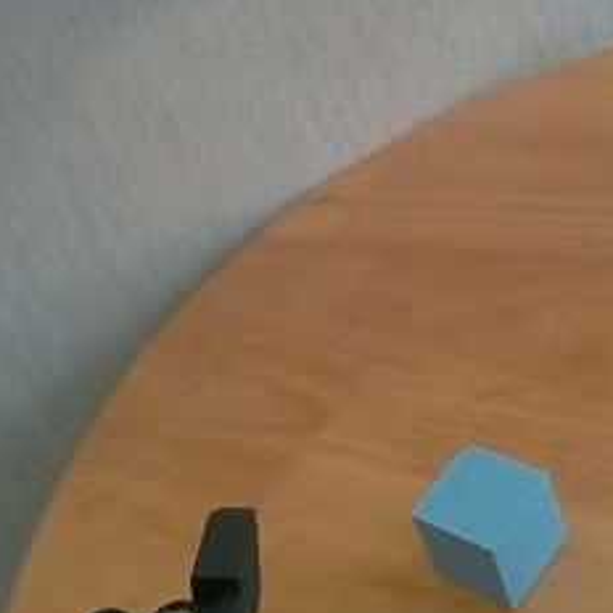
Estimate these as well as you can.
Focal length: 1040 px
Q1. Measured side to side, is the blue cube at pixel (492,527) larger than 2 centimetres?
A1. yes

